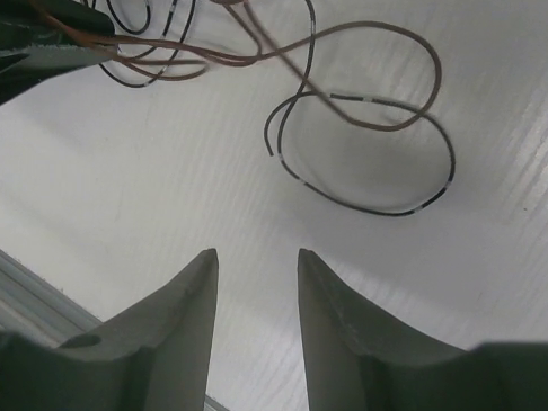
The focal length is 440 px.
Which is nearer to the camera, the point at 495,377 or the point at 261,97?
the point at 495,377

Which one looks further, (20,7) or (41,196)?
(41,196)

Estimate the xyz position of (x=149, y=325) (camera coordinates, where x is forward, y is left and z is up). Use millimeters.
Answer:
(81, 24, -23)

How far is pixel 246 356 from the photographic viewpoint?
223 millimetres

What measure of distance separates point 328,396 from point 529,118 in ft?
0.41

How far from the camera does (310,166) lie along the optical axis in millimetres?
187

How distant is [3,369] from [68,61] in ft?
0.53

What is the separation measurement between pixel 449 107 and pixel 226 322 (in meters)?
0.14

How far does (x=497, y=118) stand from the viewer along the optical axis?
15.8 cm

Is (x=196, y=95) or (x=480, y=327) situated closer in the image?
(x=480, y=327)

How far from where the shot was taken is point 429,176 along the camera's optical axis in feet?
0.56

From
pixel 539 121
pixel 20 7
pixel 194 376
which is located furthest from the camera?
pixel 539 121

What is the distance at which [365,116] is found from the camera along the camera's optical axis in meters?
0.17

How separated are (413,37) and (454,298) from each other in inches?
4.06

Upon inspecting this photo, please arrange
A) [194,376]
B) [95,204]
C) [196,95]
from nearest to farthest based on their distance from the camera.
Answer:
[194,376]
[196,95]
[95,204]

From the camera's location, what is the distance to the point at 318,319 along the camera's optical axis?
0.337ft

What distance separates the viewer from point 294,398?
218 mm

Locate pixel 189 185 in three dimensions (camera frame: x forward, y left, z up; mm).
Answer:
(211, 41, 10)

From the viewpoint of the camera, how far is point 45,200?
249 millimetres

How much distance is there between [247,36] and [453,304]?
140 mm

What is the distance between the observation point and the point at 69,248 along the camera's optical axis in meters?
0.25

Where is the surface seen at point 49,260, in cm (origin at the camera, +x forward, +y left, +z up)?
(26.0, 13.8, -3.4)

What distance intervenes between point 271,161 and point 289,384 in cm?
11.2
